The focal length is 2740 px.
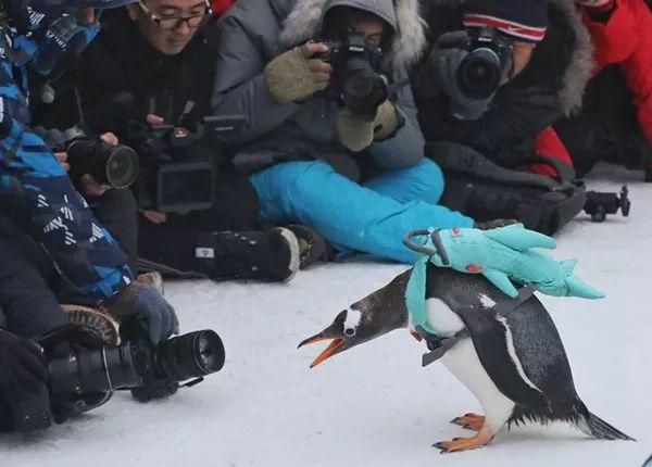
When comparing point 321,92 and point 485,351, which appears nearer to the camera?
point 485,351

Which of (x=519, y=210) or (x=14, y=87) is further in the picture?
(x=519, y=210)

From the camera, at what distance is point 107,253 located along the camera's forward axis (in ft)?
14.9

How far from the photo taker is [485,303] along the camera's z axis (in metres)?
3.86

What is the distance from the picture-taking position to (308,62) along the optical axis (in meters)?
6.12

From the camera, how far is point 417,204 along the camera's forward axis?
255 inches

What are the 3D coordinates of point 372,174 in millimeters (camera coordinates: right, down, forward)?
(117, -150, 6953)

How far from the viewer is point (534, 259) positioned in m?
3.96

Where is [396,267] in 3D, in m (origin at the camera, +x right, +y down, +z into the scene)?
(0.16, 0.08, 6.26)

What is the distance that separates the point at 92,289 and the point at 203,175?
1252mm

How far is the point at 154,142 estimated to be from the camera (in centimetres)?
557

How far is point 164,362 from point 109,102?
1.40 meters

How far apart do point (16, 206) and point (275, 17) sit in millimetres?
2179

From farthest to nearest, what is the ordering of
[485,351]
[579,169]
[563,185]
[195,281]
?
[579,169], [563,185], [195,281], [485,351]

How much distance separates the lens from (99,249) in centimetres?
452

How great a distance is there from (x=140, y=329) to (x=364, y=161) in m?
2.66

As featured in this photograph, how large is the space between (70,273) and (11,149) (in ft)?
0.76

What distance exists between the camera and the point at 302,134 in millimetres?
6516

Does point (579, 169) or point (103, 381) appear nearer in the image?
point (103, 381)

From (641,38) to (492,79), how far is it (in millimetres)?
1410

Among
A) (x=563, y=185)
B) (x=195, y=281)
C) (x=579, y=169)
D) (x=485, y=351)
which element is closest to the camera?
(x=485, y=351)

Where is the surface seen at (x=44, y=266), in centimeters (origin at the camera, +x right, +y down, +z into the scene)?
(-48, 6, 462)

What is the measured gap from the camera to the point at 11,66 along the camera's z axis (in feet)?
14.7
